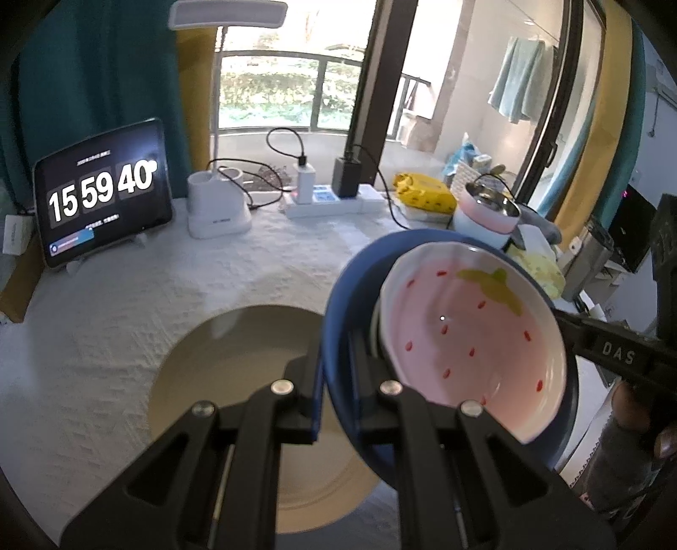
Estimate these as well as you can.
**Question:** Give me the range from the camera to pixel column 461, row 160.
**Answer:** 50.8 centimeters.

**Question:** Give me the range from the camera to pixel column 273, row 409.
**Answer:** 6.8 centimeters.

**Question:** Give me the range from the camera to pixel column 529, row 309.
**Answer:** 13.4 centimeters.

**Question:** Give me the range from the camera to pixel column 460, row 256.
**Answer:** 15.0 centimeters.

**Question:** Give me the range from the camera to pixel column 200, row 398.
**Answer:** 18.9 centimeters.

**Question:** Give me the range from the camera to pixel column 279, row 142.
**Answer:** 167.8 centimeters.

